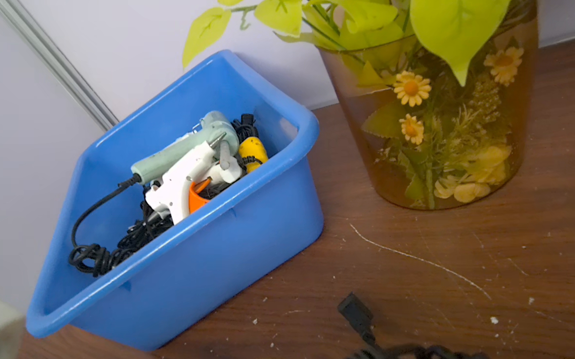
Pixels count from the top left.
The spot at [135, 59]: less than 0.3m from camera? Reply YES or NO.
NO.

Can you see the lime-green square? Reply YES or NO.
NO.

Are the camera and the spot at [229, 5] separated by more than 0.17m? Reply YES or NO.
YES.

Locate a blue storage box with one point. It may not be in the frame, in which case answer skip.
[190, 276]

